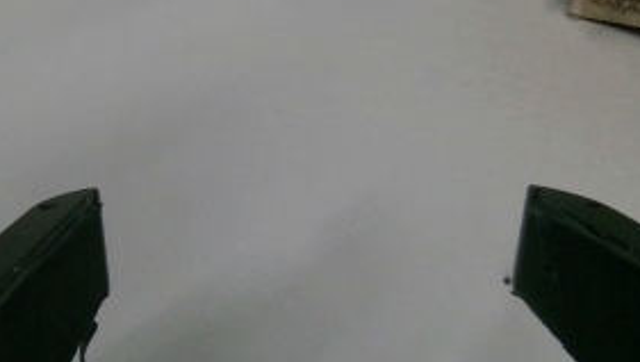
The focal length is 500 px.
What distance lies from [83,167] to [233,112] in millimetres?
55

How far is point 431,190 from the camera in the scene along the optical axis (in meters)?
0.171

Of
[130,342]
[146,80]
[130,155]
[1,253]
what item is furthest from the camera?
[146,80]

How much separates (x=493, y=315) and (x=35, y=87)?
168 mm

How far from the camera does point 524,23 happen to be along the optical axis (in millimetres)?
239

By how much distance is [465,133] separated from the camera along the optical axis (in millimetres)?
190

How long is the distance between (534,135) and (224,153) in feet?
0.381

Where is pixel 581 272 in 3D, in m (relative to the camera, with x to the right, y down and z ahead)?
(0.040, 0.014, 0.082)

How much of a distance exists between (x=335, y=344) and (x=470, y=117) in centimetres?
10.5

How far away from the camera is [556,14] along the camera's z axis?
24.7cm

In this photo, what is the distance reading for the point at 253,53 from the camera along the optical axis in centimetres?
19.6

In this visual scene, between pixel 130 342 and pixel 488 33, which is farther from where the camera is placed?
pixel 488 33

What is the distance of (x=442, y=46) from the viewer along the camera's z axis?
0.218 meters

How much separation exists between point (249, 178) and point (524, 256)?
90 millimetres

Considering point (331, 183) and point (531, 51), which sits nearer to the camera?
point (331, 183)

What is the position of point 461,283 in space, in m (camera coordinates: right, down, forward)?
(0.041, 0.030, 0.152)

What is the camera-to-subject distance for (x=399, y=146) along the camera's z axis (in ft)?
0.590

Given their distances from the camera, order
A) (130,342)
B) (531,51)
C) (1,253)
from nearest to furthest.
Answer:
(1,253) → (130,342) → (531,51)

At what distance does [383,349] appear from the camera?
0.445 ft

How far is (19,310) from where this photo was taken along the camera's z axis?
6.1 centimetres

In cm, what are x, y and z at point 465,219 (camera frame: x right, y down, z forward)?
(4.6, 1.3, 16.6)

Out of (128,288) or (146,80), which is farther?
(146,80)
